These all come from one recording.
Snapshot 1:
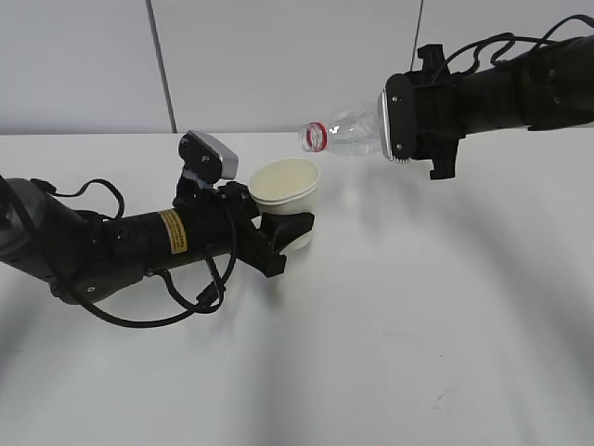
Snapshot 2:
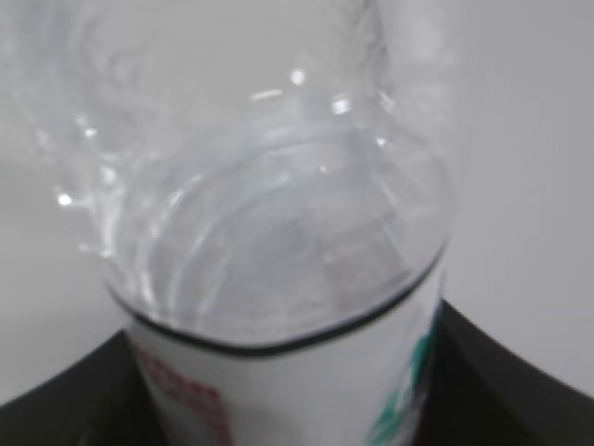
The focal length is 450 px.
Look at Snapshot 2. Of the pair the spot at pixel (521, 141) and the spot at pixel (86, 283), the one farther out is the spot at pixel (521, 141).
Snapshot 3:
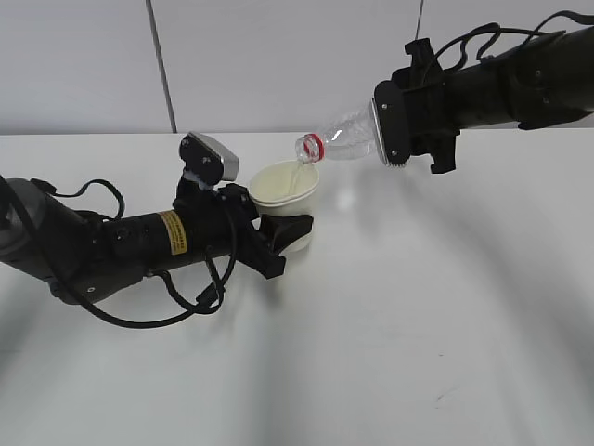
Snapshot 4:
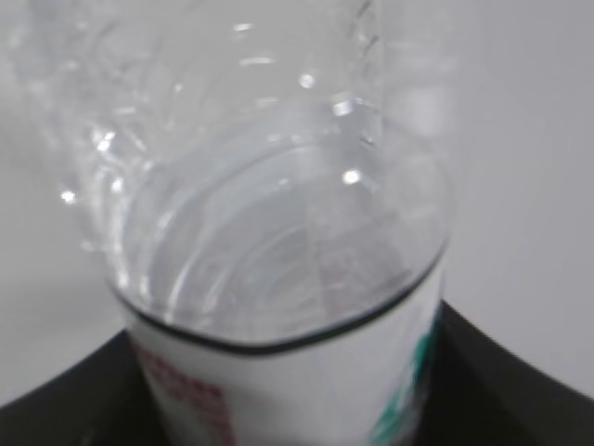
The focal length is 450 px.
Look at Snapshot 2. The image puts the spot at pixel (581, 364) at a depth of 10.1 inches.
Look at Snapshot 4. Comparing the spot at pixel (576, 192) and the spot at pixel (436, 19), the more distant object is the spot at pixel (436, 19).
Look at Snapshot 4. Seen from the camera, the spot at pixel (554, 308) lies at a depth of 10.9 inches.
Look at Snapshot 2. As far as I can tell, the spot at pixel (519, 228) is 11.0 inches from the camera.
